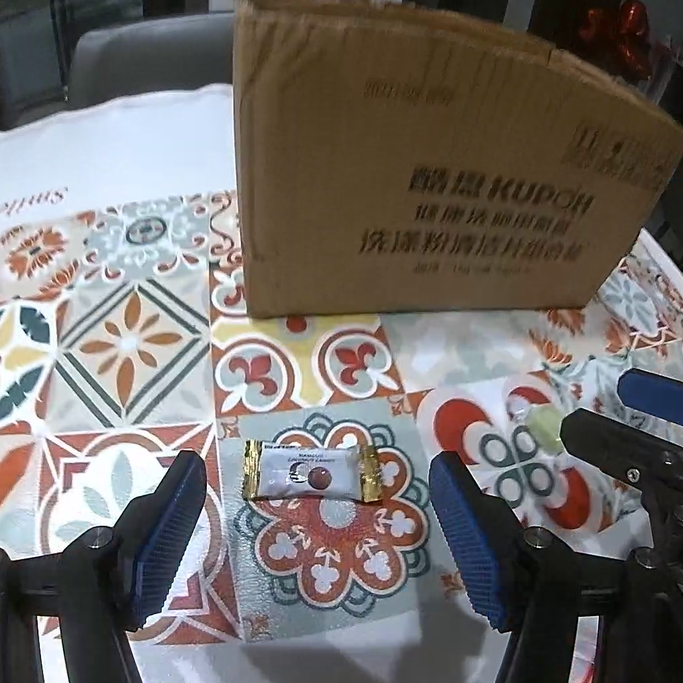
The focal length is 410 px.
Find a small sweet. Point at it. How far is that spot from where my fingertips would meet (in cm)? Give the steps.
Where the fingertips would meet: at (316, 459), depth ~ 13.1 cm
Small sweet: at (276, 471), depth ~ 15.9 cm
Ahead = object depth - fingertip depth = 15.9 - 13.1 = 2.8 cm
Right of the fingertips ~ -1.6 cm
Down from the fingertips ~ 1.3 cm
Straight-line distance = sqrt(ahead**2 + right**2 + down**2) = sqrt(2.8**2 + (-1.6)**2 + 1.3**2) = 3.5 cm
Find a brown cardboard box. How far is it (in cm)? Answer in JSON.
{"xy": [423, 157], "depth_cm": 14.1}
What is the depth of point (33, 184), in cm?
30.0
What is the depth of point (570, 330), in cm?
23.2
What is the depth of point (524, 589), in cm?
6.4
